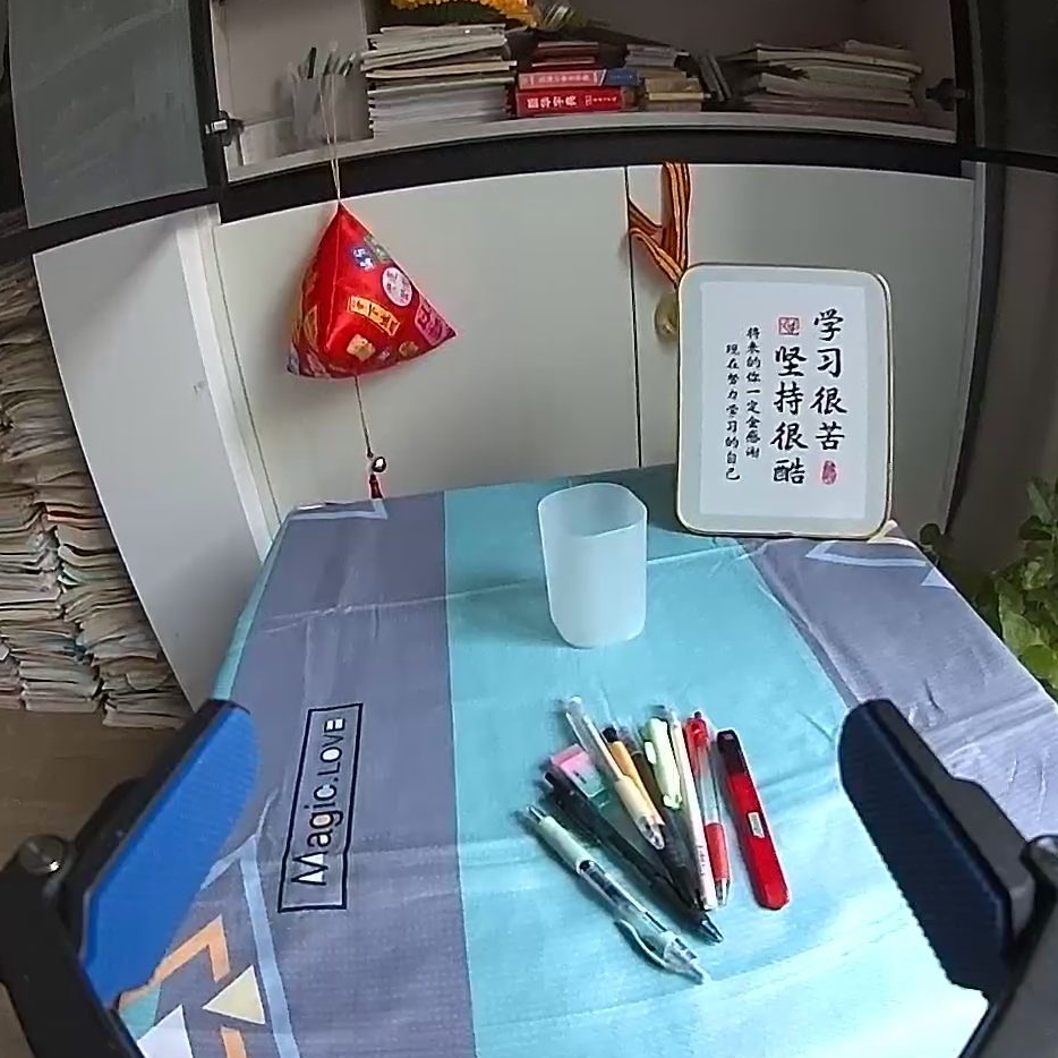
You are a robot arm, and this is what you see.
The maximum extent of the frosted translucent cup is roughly 5 in.
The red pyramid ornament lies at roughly 27 in from the camera.
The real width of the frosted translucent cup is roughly 3 in.
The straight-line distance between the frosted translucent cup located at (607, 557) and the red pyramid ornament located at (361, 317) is 16 in.
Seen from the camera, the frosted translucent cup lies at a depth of 18 in.
